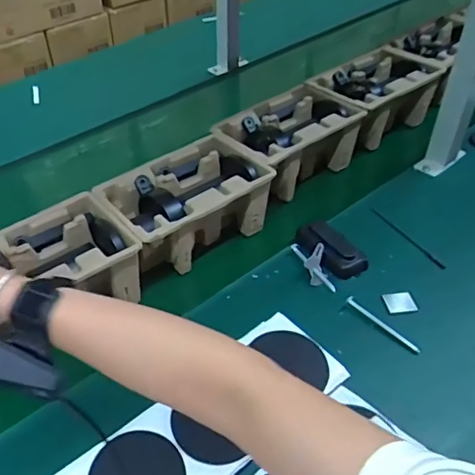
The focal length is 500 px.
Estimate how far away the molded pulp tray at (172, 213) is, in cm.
74.1
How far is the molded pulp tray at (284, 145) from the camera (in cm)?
84.9
